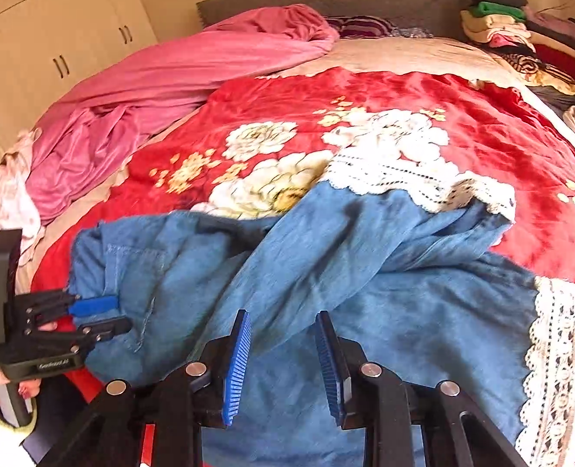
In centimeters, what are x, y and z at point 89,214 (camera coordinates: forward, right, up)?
(38.5, -35.7, 4.2)

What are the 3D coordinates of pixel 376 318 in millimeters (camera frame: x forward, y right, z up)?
(155, 56, -53)

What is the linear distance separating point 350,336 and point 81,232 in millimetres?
294

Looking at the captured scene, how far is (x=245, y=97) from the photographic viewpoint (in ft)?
1.941

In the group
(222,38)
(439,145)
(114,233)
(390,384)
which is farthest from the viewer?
(222,38)

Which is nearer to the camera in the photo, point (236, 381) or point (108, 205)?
point (236, 381)

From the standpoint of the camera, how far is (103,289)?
0.225 m

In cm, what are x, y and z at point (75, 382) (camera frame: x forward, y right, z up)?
(18.7, -23.3, -15.8)

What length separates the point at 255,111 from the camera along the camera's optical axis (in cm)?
50.9

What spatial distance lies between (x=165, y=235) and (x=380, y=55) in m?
1.001

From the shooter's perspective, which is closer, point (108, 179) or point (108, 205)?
point (108, 205)

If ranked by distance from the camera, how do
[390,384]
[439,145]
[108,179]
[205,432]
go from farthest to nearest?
[108,179], [439,145], [205,432], [390,384]

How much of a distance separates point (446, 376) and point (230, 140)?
1.309 feet

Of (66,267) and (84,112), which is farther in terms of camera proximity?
(84,112)

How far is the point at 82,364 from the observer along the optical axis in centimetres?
14.3

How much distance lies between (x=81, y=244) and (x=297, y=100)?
1.483ft

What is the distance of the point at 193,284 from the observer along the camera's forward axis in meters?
0.206

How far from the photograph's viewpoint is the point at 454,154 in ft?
0.897

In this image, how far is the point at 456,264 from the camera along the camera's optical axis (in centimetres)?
16.4

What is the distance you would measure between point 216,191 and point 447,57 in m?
1.053

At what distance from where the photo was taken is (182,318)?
0.619ft

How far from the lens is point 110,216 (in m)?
0.348

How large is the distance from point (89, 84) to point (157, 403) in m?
0.868
